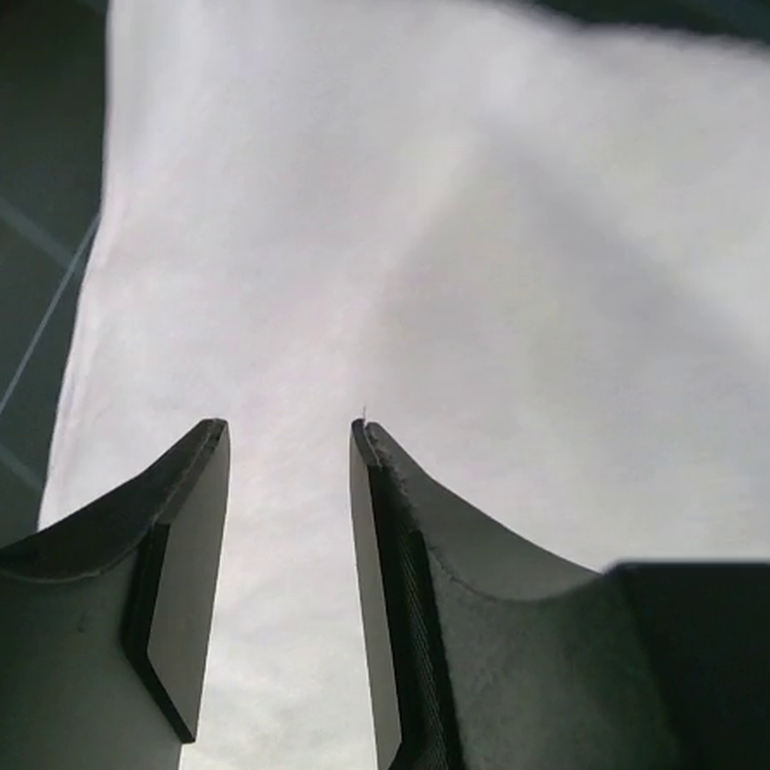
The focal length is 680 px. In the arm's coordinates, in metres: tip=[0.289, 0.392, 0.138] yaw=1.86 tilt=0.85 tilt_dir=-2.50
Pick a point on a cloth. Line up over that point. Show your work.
Cloth: pixel (471, 220)
Where the gripper would land: (404, 375)
Error right in the image ≈ 0.024 m
Error up in the image ≈ 0.059 m
Image right, in the arm's axes = (cos(yaw), sin(yaw)) = (cos(1.86), sin(1.86)) = (-0.285, 0.958)
Image up, in the arm's axes = (-sin(yaw), cos(yaw)) = (-0.958, -0.285)
Move = error right × image right + error up × image up = 0.024 × (-0.285, 0.958) + 0.059 × (-0.958, -0.285) = (-0.063, 0.006) m
Target = tip + move = (0.289, 0.392) + (-0.063, 0.006) = (0.226, 0.398) m
Distance to move = √((-0.063)² + 0.006²) = 0.063 m
Lined up already (within 0.02 m)? 0.063 ≥ 0.02, so no
